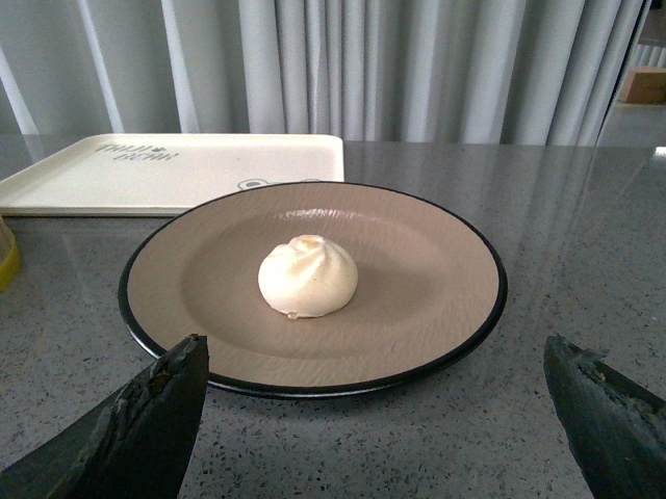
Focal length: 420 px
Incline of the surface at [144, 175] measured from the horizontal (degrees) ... 0°
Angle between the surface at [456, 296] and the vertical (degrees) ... 64°
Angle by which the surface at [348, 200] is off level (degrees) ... 41°
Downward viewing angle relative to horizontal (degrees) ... 29°
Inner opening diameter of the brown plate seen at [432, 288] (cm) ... 20.2 cm
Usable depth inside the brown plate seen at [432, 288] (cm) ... 3.8 cm
